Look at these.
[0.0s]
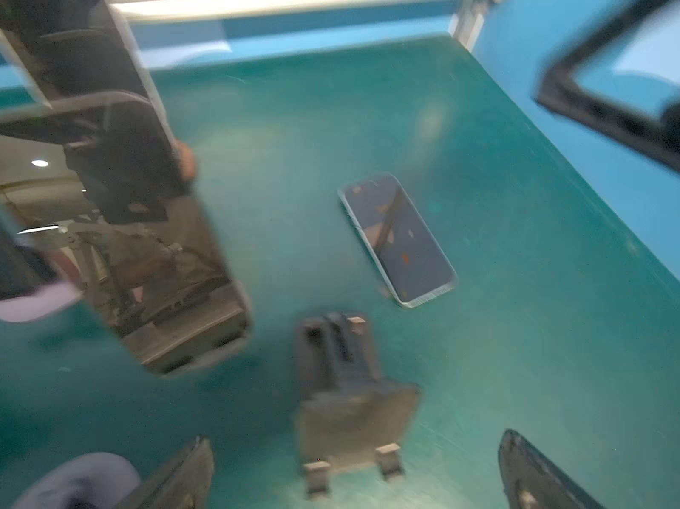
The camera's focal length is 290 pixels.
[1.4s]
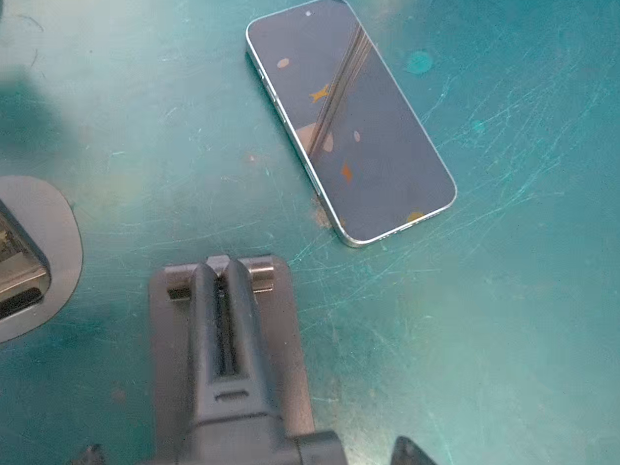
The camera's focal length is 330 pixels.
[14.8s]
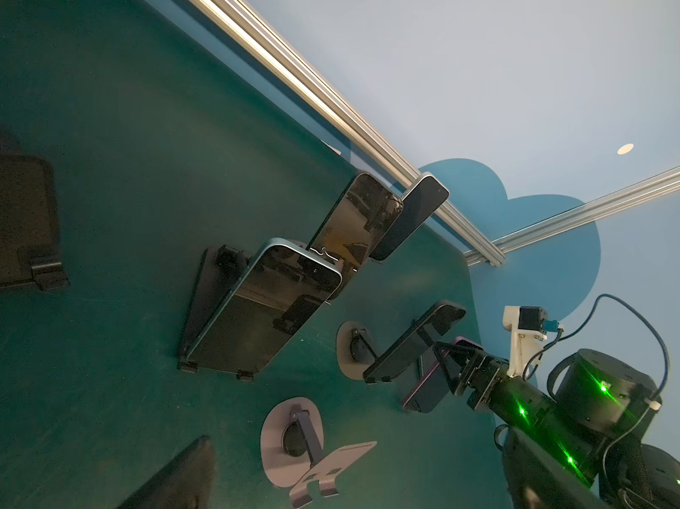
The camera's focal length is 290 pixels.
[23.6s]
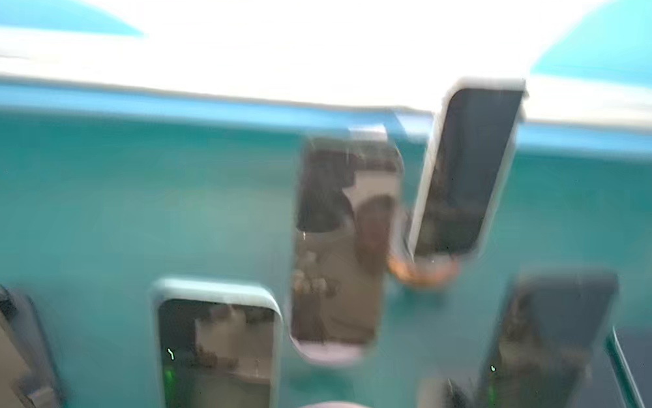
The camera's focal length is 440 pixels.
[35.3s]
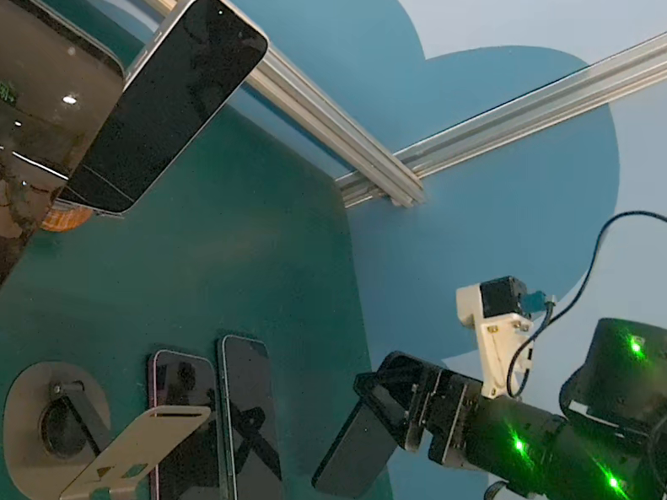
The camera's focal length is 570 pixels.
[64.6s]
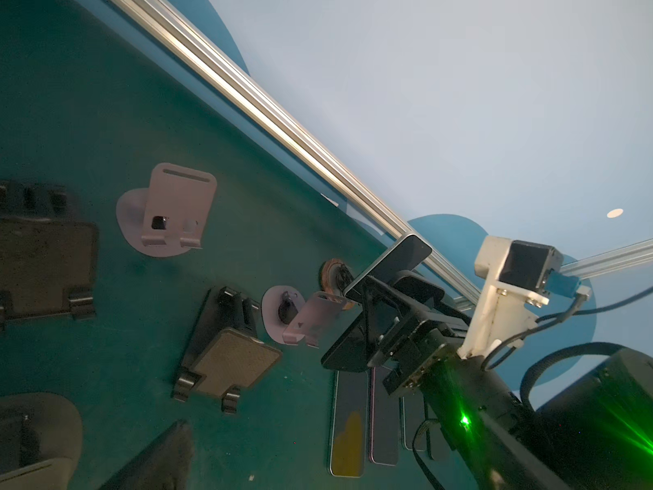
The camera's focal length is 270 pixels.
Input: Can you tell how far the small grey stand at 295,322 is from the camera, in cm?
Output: Around 34.4 centimetres.
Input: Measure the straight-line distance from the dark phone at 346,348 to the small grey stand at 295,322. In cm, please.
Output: Looks like 9.7 centimetres.
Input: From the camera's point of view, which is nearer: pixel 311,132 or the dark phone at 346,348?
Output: The nearer one is the dark phone at 346,348.
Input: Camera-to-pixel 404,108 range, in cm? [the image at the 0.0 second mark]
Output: Depth: 41.5 centimetres.
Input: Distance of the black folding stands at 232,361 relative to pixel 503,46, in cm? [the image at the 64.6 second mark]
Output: approx 48.4 centimetres
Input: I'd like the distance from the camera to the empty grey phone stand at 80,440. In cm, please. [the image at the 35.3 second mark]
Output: I'd estimate 32.6 centimetres.
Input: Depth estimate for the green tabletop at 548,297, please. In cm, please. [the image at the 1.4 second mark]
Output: 20.0 centimetres from the camera.
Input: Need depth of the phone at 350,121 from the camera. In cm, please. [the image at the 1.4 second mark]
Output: Approximately 21.0 centimetres.
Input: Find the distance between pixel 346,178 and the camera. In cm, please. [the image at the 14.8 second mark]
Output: Somewhere near 55.1 centimetres.
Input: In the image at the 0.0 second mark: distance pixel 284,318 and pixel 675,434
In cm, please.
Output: roughly 36.4 centimetres
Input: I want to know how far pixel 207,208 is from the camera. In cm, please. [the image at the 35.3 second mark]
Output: 53.6 centimetres, roughly.
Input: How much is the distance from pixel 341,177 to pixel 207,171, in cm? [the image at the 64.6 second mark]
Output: Looks like 21.7 centimetres.
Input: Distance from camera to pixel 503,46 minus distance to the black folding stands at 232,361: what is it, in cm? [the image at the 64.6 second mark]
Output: 11.8 centimetres.
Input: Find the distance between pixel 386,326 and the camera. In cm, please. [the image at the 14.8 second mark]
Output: The camera is 49.0 centimetres from pixel 386,326.
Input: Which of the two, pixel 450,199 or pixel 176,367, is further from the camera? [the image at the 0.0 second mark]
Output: Pixel 450,199 is the farther one.
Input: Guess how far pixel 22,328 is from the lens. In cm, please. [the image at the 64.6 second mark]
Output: Close to 22.4 centimetres.
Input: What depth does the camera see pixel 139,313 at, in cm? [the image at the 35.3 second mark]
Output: 41.4 centimetres.
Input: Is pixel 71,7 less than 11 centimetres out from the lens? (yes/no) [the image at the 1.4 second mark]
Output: No
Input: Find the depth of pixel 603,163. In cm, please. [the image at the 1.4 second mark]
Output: Close to 24.1 centimetres.
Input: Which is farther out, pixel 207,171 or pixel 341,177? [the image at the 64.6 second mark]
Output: It's pixel 341,177.
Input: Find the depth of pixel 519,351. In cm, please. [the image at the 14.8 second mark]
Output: Roughly 34.4 centimetres from the viewpoint.
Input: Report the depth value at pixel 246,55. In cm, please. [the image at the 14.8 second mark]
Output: I'd estimate 42.6 centimetres.
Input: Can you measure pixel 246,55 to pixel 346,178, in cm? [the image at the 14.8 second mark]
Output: Estimated: 22.5 centimetres.
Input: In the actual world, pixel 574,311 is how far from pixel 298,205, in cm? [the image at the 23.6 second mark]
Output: It comes to 17.8 centimetres.
